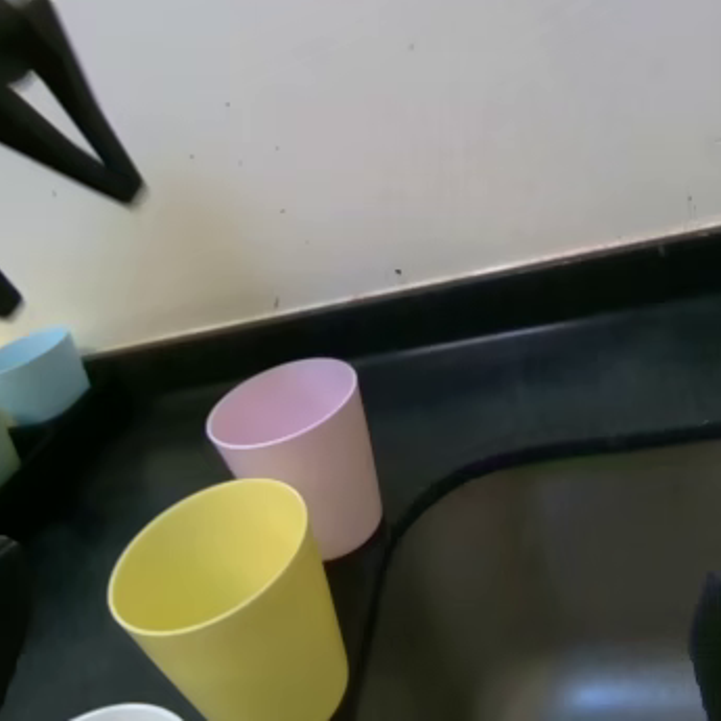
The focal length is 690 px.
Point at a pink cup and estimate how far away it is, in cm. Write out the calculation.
Location: (253, 427)
Endpoints: (261, 375), (370, 533)
Size in the image = sqrt((370 - 261)^2 + (533 - 375)^2) = 192 px
Physical size: about 9.9 cm
Depth = focal length * physical size / size in the image = 690 * 9.9 / 192 = 35.6 cm
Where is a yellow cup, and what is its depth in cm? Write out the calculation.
Location: (260, 659)
Endpoints: (135, 639), (327, 587)
Size in the image = sqrt((327 - 135)^2 + (639 - 587)^2) = 199 px
Physical size: about 6.7 cm
Depth = focal length * physical size / size in the image = 690 * 6.7 / 199 = 23.2 cm
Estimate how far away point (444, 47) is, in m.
0.433
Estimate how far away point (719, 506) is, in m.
0.328
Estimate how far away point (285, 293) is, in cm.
53.0
